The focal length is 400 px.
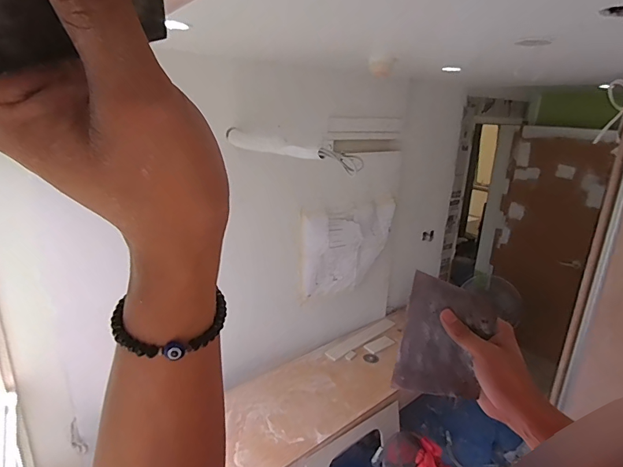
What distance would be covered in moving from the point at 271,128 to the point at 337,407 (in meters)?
1.504

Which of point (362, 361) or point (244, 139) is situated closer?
point (244, 139)

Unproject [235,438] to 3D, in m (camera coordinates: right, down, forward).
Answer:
(-0.346, 0.936, 1.788)

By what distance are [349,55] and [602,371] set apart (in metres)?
1.979

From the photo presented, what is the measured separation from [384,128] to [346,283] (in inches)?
38.86

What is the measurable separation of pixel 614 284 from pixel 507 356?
5.841 feet

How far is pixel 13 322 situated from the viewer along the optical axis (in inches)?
64.67

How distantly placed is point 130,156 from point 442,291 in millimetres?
402

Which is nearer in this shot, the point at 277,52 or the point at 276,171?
the point at 277,52

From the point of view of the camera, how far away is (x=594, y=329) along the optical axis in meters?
1.850

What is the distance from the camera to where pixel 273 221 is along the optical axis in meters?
2.347

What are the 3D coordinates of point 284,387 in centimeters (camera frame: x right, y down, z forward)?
(-14.8, 83.4, 212.6)

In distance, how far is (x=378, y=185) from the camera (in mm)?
2500

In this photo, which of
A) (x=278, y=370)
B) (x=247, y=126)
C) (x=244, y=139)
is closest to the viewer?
(x=244, y=139)

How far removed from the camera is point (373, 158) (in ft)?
8.040

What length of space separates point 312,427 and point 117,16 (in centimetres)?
200.8

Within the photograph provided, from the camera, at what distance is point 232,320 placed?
2255 millimetres

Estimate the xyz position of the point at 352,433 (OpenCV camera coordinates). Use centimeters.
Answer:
(20.6, 101.1, 197.2)

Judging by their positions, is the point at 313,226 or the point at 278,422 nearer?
the point at 278,422

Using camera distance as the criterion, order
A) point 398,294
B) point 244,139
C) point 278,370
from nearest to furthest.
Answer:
point 244,139 → point 278,370 → point 398,294

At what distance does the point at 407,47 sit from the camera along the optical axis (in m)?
2.041

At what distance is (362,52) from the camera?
202.6 centimetres

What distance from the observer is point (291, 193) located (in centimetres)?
233.8
